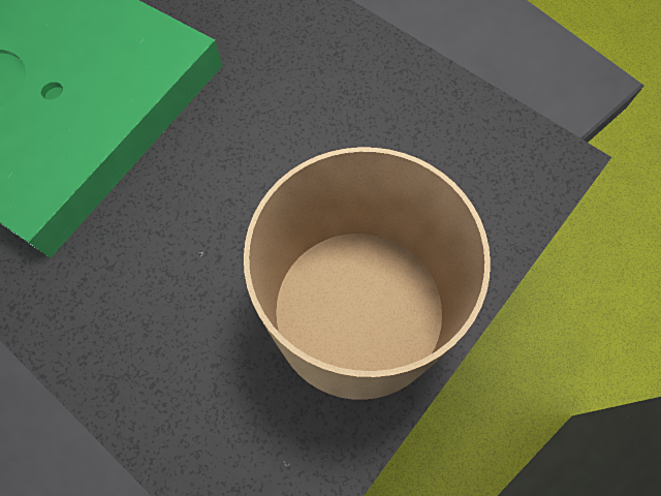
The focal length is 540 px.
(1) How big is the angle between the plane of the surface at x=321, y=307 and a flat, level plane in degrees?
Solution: 0
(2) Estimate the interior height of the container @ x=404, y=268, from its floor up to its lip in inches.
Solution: 4
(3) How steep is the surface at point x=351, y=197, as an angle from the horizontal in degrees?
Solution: 89
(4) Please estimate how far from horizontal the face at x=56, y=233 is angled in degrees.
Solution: 90
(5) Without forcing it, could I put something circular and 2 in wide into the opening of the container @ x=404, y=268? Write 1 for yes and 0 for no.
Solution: 1
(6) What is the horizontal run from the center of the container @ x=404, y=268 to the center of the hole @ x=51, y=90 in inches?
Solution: 10
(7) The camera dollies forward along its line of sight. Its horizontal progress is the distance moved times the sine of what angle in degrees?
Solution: 22
